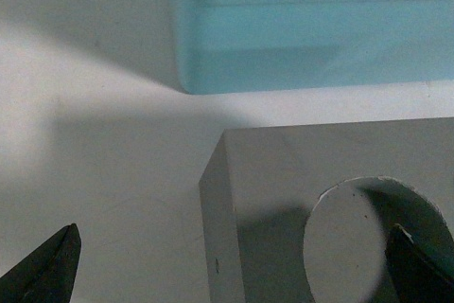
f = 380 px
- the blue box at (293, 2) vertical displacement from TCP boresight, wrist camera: up 0.05 m
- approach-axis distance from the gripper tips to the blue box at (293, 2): 0.06 m
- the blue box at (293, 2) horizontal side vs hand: right
